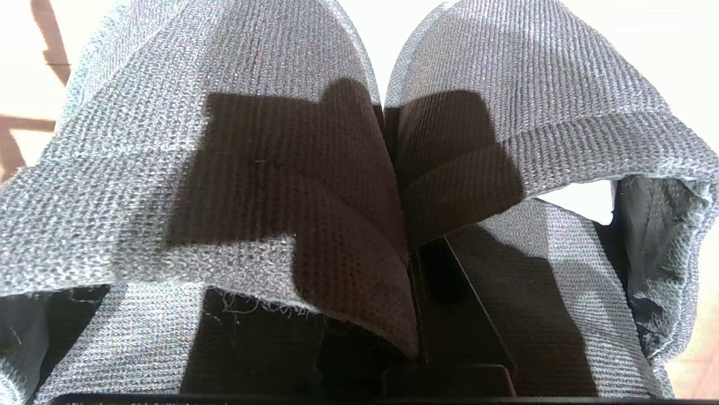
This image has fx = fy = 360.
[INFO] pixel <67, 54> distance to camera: 38.6 centimeters.
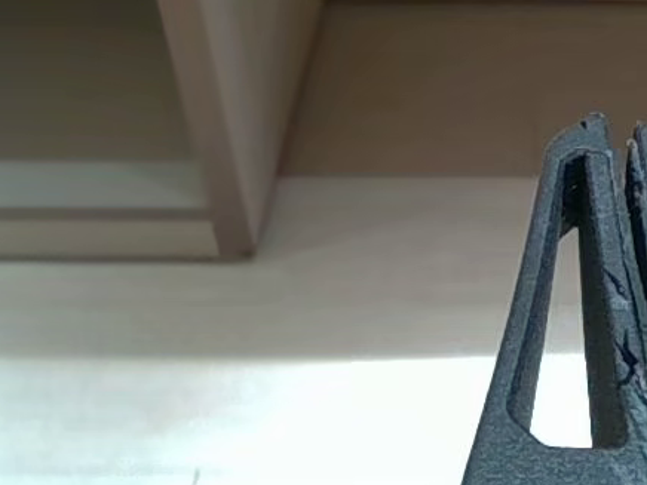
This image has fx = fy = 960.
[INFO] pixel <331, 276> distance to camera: 102.4 centimeters.
